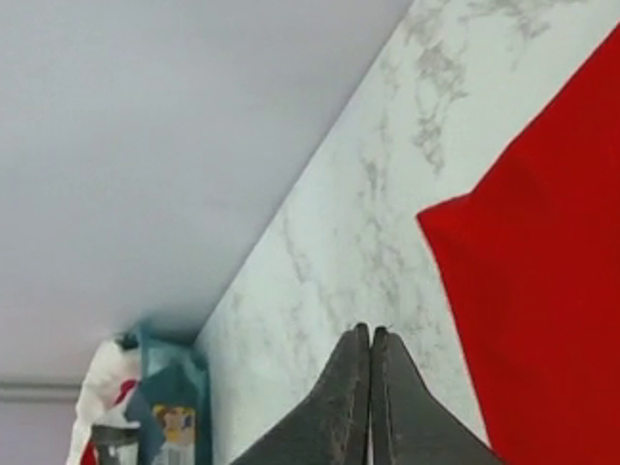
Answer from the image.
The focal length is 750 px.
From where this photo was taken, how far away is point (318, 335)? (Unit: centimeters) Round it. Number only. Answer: 61
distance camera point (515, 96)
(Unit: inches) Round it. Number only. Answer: 15
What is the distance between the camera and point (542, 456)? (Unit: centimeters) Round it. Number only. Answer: 22
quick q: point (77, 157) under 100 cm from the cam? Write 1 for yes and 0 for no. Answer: 1
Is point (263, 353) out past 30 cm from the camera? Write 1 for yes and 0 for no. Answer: 1
